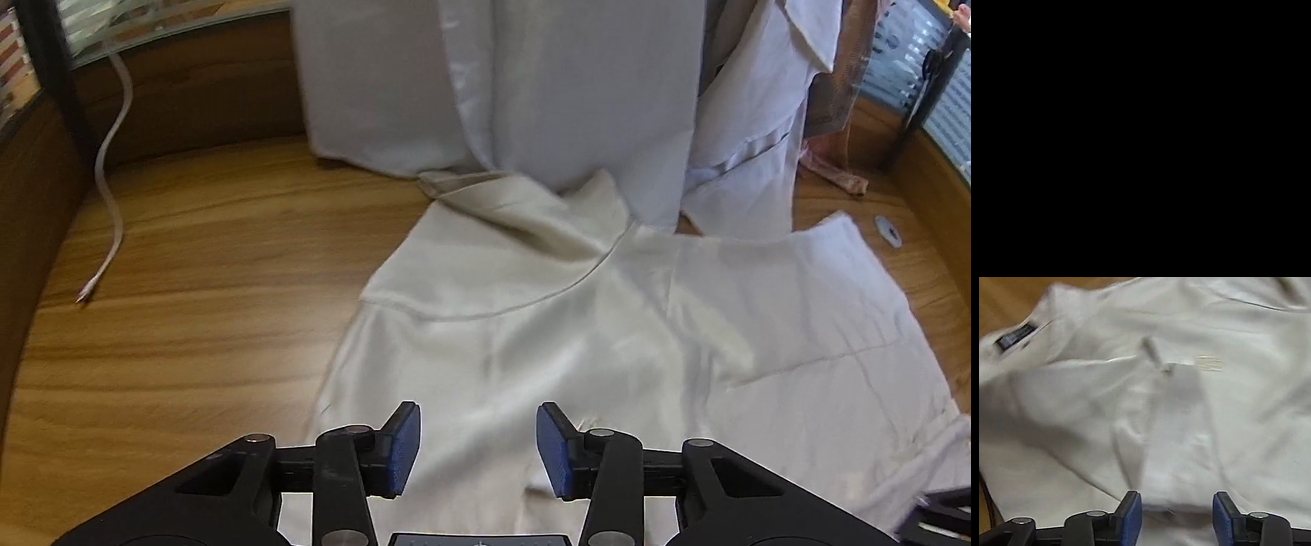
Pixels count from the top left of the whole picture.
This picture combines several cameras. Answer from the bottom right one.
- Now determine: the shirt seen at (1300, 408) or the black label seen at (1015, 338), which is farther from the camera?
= black label
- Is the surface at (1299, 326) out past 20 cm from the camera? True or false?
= true
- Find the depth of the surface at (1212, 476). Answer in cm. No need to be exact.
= 24
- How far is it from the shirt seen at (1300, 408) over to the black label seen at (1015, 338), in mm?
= 309
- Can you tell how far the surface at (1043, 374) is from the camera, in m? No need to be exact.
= 0.31
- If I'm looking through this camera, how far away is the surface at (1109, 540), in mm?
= 92
